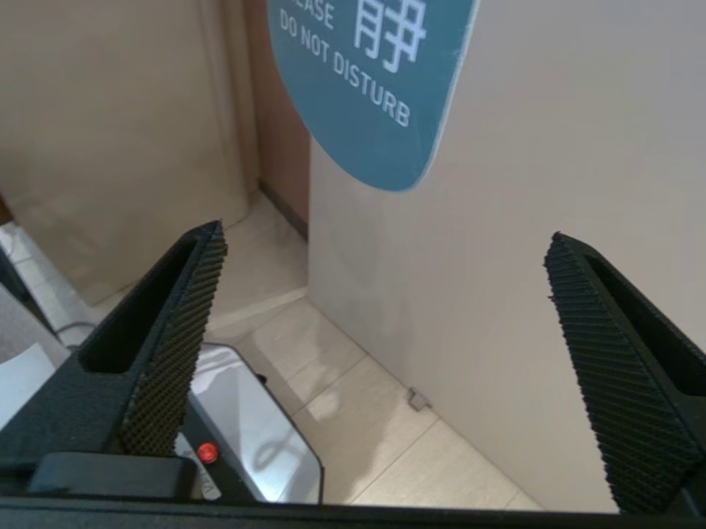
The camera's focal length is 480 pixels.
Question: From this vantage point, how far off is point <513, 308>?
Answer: 52.7 centimeters

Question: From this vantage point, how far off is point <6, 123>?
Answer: 63.1 centimeters

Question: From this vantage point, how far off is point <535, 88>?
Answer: 35.1 centimeters

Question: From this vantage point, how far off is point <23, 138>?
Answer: 65.8 centimeters

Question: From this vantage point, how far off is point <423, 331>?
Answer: 70.8 centimeters

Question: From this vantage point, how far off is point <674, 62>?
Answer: 27.4 centimeters

